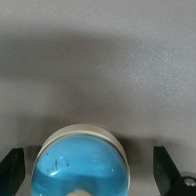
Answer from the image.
[request] How far does the blue bell @ (80, 173) lie from the point of view of this shot? Tell me briefly.
[reply] It's roughly 11.9 cm from the lens.
[request] How far left or right should I steer the arm to line up with the blue bell @ (80, 173)? Tell me briefly.
[reply] Roughly 0.2 cm left for the blue bell @ (80, 173).
